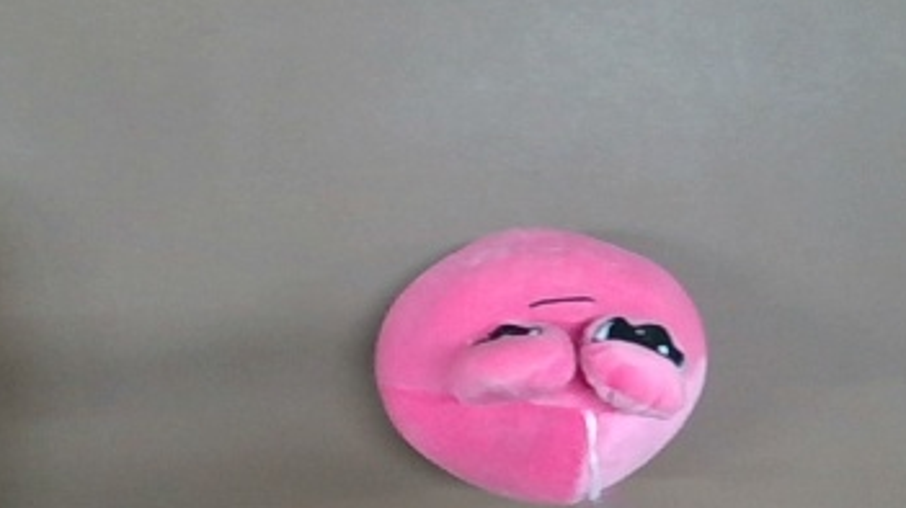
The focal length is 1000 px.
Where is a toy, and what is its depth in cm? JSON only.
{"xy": [540, 359], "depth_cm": 45.7}
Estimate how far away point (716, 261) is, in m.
0.633
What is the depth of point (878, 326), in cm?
63.6
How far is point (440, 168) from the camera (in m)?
0.628
